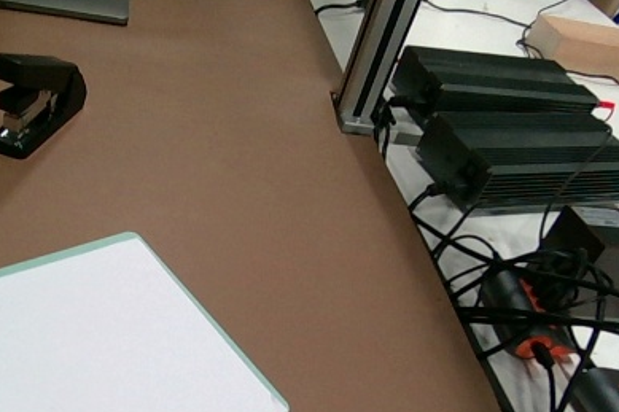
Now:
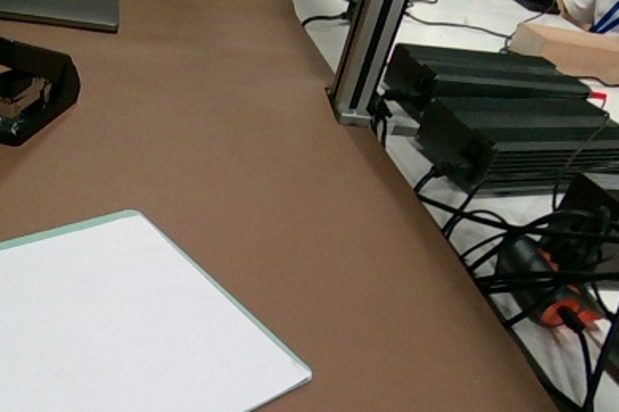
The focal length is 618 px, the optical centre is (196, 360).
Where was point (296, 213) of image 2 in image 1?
[290, 236]
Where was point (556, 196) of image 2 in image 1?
[546, 217]
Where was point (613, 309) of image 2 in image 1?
[583, 346]
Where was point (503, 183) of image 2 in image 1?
[496, 206]
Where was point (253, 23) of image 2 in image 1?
[265, 12]
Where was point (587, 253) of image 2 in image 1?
[565, 292]
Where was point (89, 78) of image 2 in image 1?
[97, 80]
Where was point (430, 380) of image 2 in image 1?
out of view
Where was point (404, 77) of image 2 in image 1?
[412, 80]
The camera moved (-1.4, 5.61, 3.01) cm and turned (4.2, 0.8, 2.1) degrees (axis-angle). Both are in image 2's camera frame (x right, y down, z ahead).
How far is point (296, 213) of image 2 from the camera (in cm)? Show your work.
In image 1: (290, 236)
Lens distortion: small
Corrected for the turn = (290, 236) rotated by (-4.2, -0.8, -2.1) degrees = (276, 280)
Parallax in y = 280 - 213 = 67 px
Pixels from centre = 280 - 360 = -80 px
Depth = (focal length * move down - pixels from centre * move ahead) / parallax = (618 * 5.61 - (-80) * 3.01) / 67 = (3466.98 - (-240.8)) / 67 = 3707.78 / 67 = 55.3 cm
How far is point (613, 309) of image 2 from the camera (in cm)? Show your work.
In image 1: (583, 346)
Lens distortion: small
Corrected for the turn = (583, 346) rotated by (-4.2, -0.8, -2.1) degrees = (571, 377)
Parallax in y = 377 - 309 = 68 px
Pixels from centre = 377 - 360 = 17 px
Depth = (focal length * move down - pixels from centre * move ahead) / parallax = (618 * 5.61 - 17 * 3.01) / 68 = (3466.98 - 51.17) / 68 = 3415.81 / 68 = 50.2 cm
